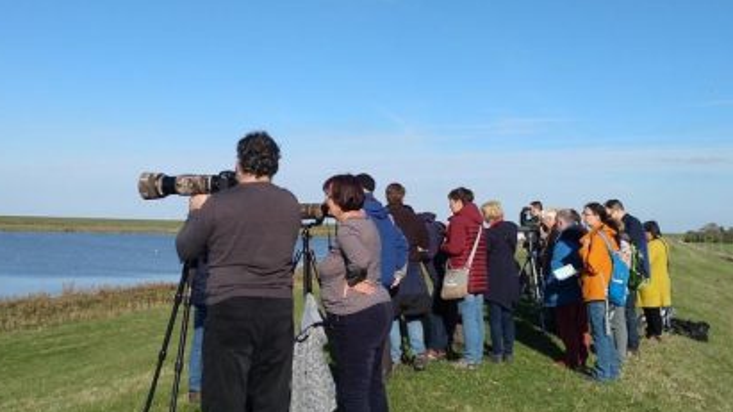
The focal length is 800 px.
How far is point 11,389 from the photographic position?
14673 mm

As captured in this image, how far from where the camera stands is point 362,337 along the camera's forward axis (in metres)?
5.76

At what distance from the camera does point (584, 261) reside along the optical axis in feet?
31.2

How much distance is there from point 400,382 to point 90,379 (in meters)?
8.38

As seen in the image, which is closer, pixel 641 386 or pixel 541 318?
pixel 641 386

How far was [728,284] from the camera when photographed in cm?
3001

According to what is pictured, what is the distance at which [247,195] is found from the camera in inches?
181

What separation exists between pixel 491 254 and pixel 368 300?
16.1ft

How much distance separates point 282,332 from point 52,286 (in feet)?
151

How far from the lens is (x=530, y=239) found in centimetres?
1486

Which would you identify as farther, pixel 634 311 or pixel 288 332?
pixel 634 311

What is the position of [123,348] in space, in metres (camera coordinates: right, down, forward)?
(-5.82, 3.42, 19.21)

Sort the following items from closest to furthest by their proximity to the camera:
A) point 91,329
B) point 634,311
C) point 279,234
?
point 279,234, point 634,311, point 91,329

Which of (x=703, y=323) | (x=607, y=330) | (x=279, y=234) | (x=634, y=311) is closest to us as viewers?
(x=279, y=234)

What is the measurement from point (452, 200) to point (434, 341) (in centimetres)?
196

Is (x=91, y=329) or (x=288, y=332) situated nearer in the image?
(x=288, y=332)

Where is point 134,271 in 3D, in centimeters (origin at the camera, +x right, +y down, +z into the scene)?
(-1838, 523, 6332)

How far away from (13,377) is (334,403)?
12383mm

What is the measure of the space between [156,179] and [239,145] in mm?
632

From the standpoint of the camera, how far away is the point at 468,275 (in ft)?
31.1

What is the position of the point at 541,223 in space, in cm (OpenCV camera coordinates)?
(287, 29, 1331)

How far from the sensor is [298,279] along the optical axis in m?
38.5

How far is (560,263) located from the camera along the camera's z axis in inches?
406
